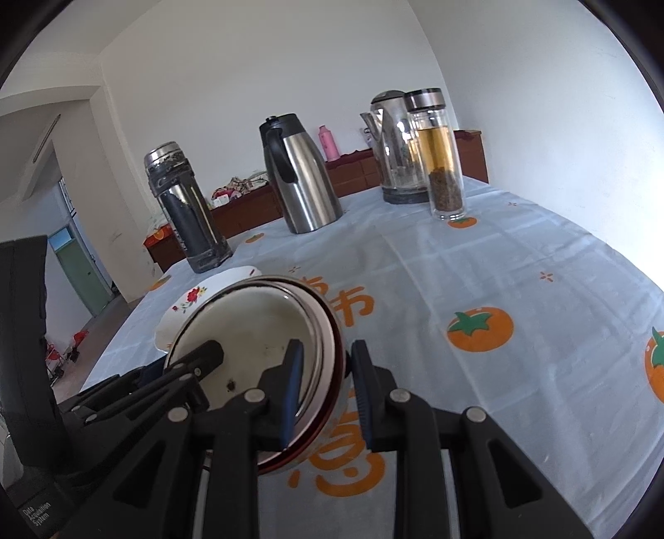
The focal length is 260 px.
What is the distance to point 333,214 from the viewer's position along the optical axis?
0.532 meters

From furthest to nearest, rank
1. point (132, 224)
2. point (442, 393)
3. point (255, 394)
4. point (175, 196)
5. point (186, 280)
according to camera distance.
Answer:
point (132, 224), point (186, 280), point (175, 196), point (442, 393), point (255, 394)

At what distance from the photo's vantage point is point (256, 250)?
0.556 metres

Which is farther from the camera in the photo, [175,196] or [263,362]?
[175,196]

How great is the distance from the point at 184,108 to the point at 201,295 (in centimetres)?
277.3

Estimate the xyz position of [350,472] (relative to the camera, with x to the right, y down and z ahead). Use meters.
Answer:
(0.017, 0.122, 0.130)

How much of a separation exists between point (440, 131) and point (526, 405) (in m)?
0.365

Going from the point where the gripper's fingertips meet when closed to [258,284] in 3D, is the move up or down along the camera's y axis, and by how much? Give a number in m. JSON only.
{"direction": "up", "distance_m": 0.036}

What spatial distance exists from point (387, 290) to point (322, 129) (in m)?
2.264

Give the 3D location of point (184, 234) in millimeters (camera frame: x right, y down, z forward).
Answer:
(-329, -115, 525)

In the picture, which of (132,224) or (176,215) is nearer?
(176,215)

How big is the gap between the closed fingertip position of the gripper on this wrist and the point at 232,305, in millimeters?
75

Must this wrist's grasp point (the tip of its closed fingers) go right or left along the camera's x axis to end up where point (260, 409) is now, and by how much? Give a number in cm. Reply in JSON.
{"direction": "left", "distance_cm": 2.1}

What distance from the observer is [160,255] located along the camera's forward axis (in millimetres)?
2411

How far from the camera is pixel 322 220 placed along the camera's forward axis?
52.4 centimetres

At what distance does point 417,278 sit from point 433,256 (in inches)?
2.00

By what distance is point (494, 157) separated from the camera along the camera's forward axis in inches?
66.30

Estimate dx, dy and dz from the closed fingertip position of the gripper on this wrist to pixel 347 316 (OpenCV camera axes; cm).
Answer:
(2.4, -0.2, 13.5)

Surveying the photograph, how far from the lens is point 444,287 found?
0.250 metres

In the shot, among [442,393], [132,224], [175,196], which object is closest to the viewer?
[442,393]

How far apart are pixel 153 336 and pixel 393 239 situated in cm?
45.8

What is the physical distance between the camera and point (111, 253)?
2.791 meters

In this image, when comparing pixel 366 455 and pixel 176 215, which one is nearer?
pixel 366 455

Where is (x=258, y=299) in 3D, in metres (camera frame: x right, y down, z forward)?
(-0.043, 0.010, 0.160)

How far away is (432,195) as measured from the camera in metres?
0.379

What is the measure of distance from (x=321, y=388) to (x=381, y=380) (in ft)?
0.093

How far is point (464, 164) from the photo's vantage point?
189.9cm
